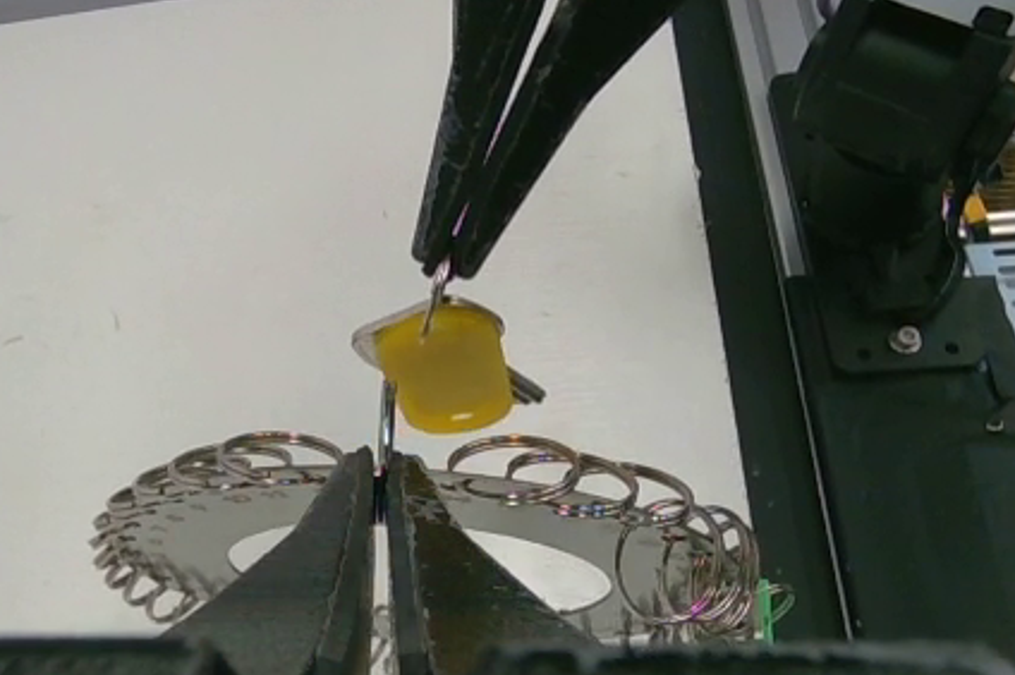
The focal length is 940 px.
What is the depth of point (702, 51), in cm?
58.6
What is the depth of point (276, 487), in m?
0.168
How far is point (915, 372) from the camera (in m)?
0.453
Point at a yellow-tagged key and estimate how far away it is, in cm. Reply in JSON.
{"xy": [446, 369], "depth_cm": 15.6}
